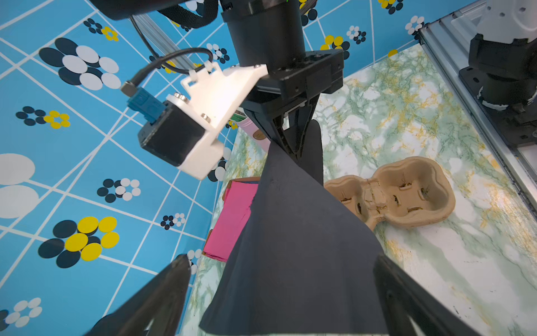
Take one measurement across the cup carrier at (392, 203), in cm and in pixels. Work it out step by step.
Real size ~ 10.1 cm
Edge pixels: (382, 166), (399, 226)
Size in pixels = sqrt((399 - 382)**2 + (226 - 166)**2) = 62 px
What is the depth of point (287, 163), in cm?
17.0
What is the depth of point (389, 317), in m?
0.082
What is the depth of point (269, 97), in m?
0.152
